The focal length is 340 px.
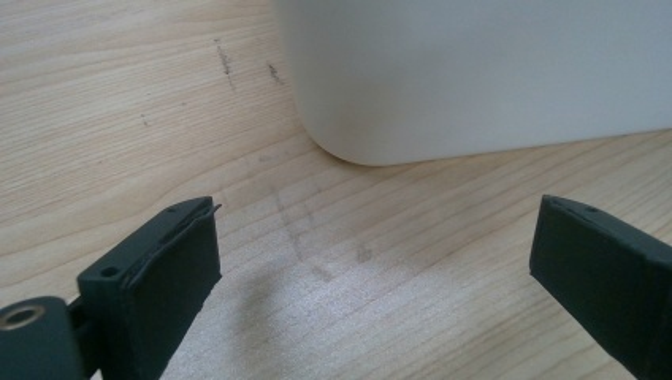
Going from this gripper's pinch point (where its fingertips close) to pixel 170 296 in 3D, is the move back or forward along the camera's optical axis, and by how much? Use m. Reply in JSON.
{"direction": "back", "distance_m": 0.044}

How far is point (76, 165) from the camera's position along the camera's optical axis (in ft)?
0.470

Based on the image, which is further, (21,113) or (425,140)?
(21,113)

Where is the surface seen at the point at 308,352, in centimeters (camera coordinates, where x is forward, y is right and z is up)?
(10.6, -0.8, -5.1)

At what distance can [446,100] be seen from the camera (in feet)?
0.357

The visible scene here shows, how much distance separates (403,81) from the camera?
9.9 centimetres

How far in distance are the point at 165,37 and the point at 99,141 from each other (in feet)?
0.236

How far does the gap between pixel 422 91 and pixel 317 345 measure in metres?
0.085

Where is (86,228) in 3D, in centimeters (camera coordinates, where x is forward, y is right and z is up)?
(12.8, -9.4, -1.5)

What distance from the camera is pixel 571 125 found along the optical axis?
0.435 feet

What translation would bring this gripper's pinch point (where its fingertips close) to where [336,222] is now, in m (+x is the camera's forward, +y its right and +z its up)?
(0.016, -0.010, -0.006)

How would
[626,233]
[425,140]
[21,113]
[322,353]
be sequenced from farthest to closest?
[21,113], [425,140], [322,353], [626,233]

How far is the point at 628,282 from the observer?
66mm

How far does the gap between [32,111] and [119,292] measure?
158 millimetres

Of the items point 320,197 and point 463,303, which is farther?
point 320,197

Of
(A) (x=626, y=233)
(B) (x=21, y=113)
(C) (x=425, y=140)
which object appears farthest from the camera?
(B) (x=21, y=113)

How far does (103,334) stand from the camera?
2.27 inches

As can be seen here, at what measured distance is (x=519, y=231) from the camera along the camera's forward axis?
0.125 meters

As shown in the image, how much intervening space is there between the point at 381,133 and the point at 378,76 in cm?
2.6

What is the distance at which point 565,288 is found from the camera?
0.272 ft

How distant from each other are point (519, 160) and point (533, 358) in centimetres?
7.5

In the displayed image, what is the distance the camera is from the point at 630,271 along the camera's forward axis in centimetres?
6.6

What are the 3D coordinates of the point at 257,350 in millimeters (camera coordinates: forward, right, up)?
(106, -24, -50)

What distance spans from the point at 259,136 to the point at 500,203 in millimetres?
102

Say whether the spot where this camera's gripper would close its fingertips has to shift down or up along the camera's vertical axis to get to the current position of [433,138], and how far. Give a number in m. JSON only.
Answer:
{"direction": "up", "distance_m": 0.025}

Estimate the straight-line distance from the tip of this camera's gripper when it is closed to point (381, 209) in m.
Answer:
0.020

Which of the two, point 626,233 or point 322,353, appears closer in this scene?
point 626,233
